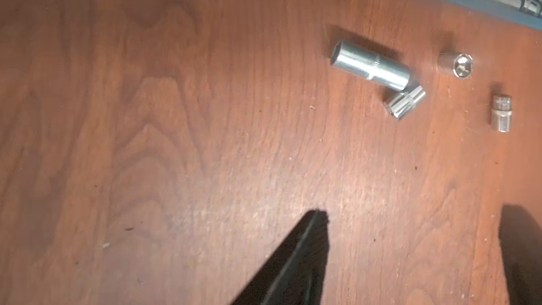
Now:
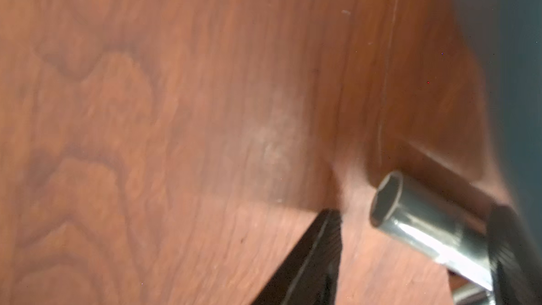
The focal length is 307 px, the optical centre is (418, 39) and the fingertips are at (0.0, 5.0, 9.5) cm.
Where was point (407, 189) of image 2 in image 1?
[345, 43]
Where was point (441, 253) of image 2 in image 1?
[369, 72]
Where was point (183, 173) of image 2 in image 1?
[218, 72]
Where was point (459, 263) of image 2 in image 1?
[380, 74]
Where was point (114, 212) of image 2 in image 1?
[177, 109]
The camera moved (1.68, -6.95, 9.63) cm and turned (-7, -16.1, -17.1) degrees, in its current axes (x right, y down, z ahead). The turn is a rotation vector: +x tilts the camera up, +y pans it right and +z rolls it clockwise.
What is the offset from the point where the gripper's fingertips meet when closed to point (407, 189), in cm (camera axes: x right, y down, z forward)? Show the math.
Match in image 1: (345, 43)
Lens distortion: small
Without the rotation = (345, 43) rotated by (7, 16.1, 17.1) degrees = (439, -3)
Disparity in y = -3 - 189 = -192 px
Pixels from centre = -3 - 39 = -42 px
Depth = (focal length · move down - pixels from centre · move ahead) / disparity = (307 · (-6.95) - (-42) · 9.63) / (-192) = (-2133.65 - (-404.46)) / (-192) = -1729.19 / (-192) = 9.0 cm
Right of the camera ≈ -0.3 cm
Down from the camera ≈ 4.1 cm
Offset = (right, down, depth) - fingertips = (-0.3, 4.1, 9.0) - (0.0, 5.0, 9.5) = (-0.3, -0.9, -0.5) cm
Would the fingertips close on that exact spot? maybe
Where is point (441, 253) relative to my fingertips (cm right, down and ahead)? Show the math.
Match in image 1: (369, 72)
Lens distortion: small
Without the rotation = (369, 72) rotated by (7, 16.1, 17.1) degrees = (453, 32)
Disparity in y = 32 - 253 = -221 px
Pixels from centre = 32 - 39 = -7 px
Depth = (focal length · move down - pixels from centre · move ahead) / disparity = (307 · (-6.95) - (-7) · 9.63) / (-221) = (-2133.65 - (-67.41)) / (-221) = -2066.24 / (-221) = 9.3 cm
Right of the camera ≈ 0.7 cm
Down from the camera ≈ 6.1 cm
Offset = (right, down, depth) - fingertips = (0.7, 6.1, 9.3) - (0.0, 5.0, 9.5) = (0.7, 1.1, -0.2) cm
Would the fingertips close on that exact spot? yes
